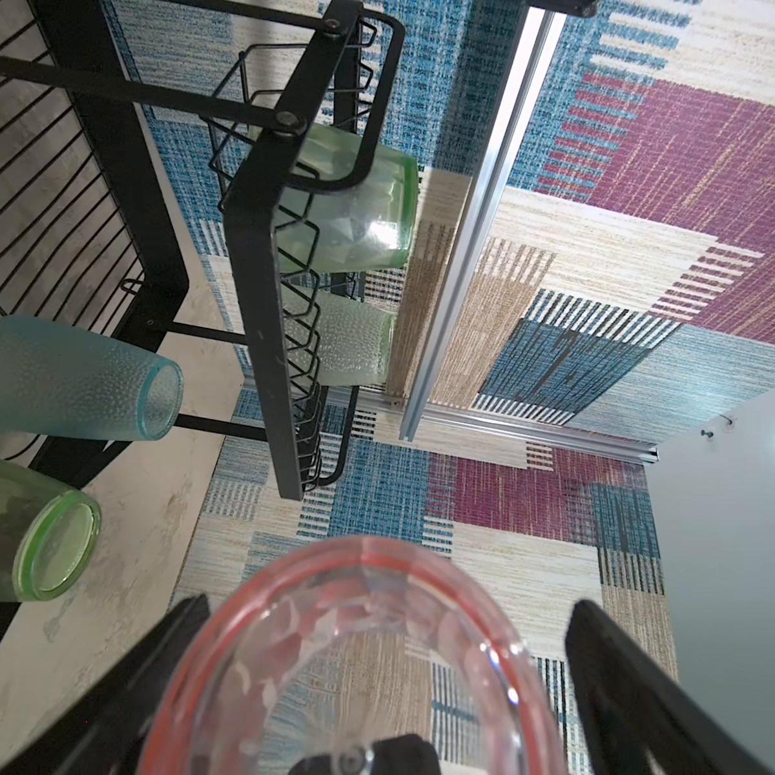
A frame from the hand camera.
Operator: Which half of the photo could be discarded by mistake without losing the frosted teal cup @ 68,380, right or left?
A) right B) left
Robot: A
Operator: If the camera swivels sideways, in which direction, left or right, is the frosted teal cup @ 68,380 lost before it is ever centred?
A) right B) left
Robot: A
